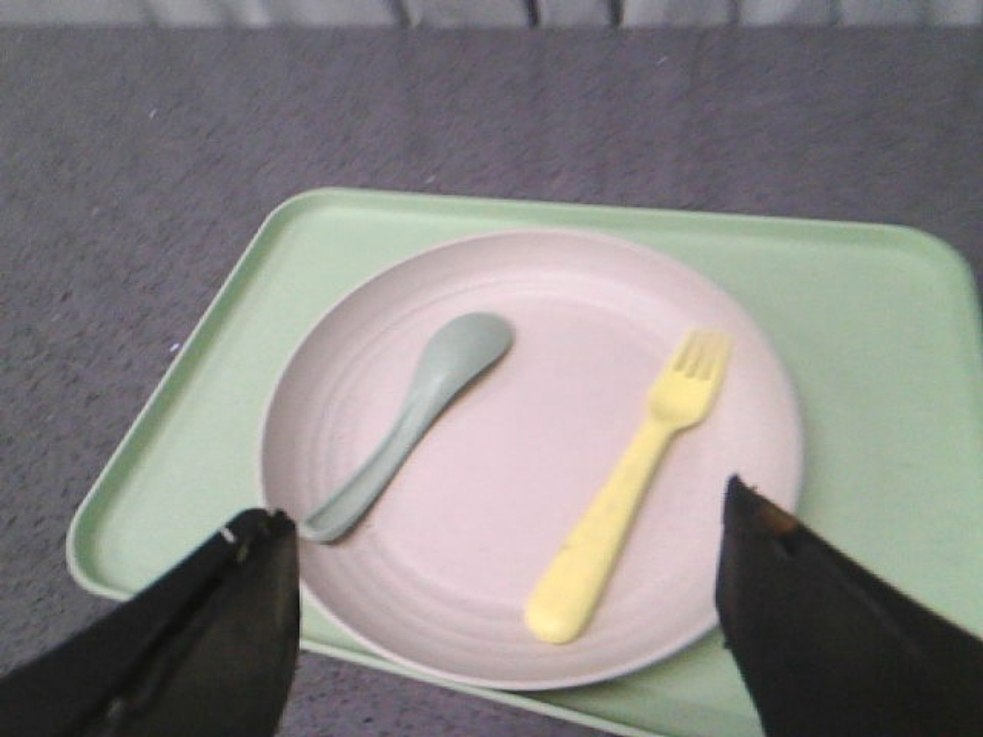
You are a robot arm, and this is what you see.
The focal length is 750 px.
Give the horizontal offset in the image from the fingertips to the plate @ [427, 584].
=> 2.8cm to the left.
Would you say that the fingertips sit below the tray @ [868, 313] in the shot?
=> Yep.
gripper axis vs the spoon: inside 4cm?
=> Nope.
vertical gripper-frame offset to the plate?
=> 12.5cm down.
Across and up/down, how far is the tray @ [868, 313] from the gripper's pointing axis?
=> 17.7cm to the right; 4.0cm down.
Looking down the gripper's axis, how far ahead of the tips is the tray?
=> About 25.0cm.
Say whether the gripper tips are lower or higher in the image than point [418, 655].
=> Higher.
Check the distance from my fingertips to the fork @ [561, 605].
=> About 18.3cm.
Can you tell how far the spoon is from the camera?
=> About 36.5cm.
